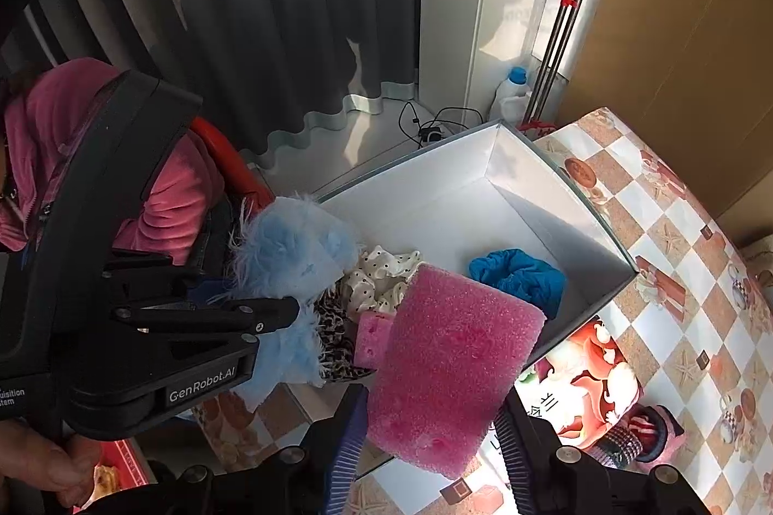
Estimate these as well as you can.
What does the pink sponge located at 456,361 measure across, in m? roughly 0.041 meters
